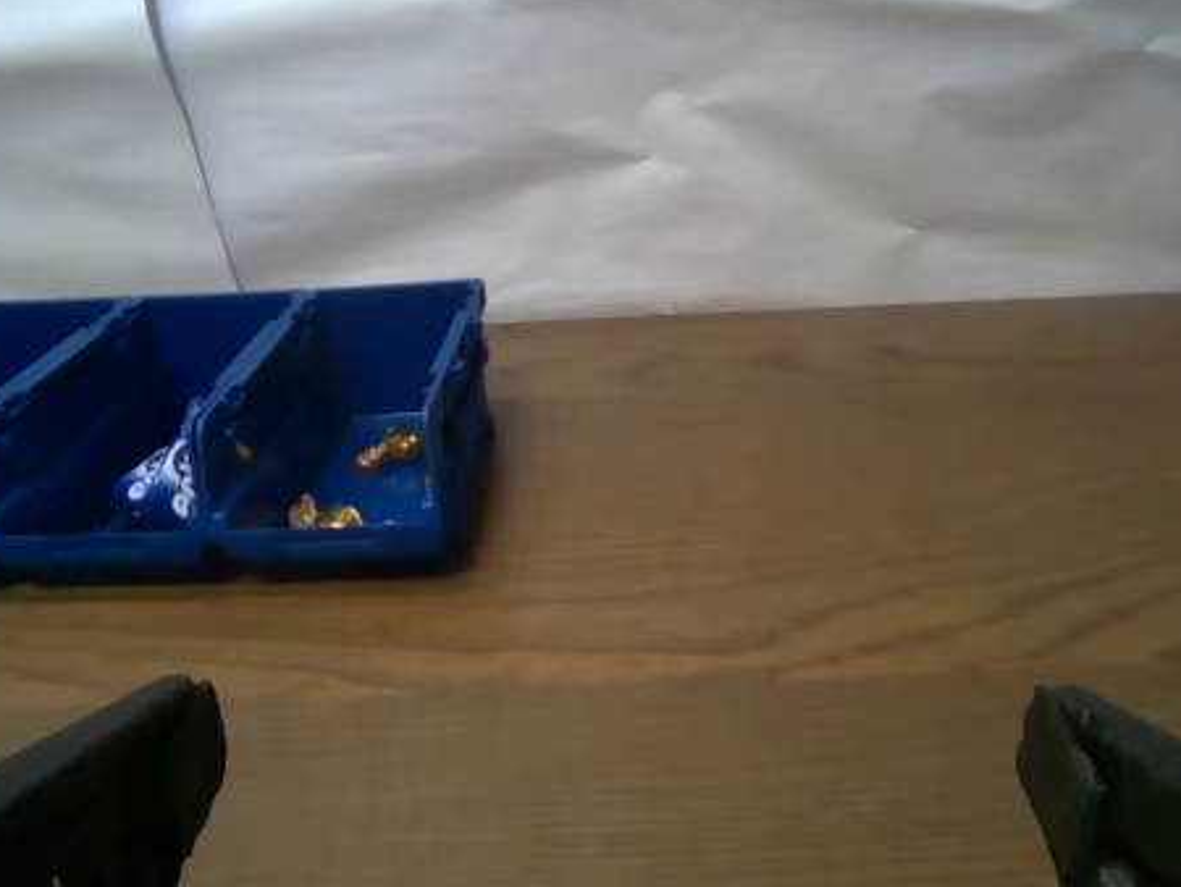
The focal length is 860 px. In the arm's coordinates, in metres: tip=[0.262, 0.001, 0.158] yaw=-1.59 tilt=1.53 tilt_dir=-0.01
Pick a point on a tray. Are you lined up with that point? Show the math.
Tray: at (457, 376)
Where the gripper would land if lowered vertically: below the image
Gap right in the image ≈ -0.090 m
Gap up in the image ≈ 0.278 m
Image right, in the arm's axes = (cos(yaw), sin(yaw)) = (cos(-1.59), sin(-1.59)) = (-0.019, -1.000)
Image up, in the arm's axes = (-sin(yaw), cos(yaw)) = (1.000, -0.019)
Move = gap right · image right + gap up · image up = -0.090 · (-0.019, -1.000) + 0.278 · (1.000, -0.019) = (0.280, 0.085) m
Goal = tip + move = (0.262, 0.001) + (0.280, 0.085) = (0.542, 0.086) m
Distance to move = √(0.280² + 0.085²) = 0.293 m
Lined up (within 0.02 m)? 0.293 ≥ 0.02, so no
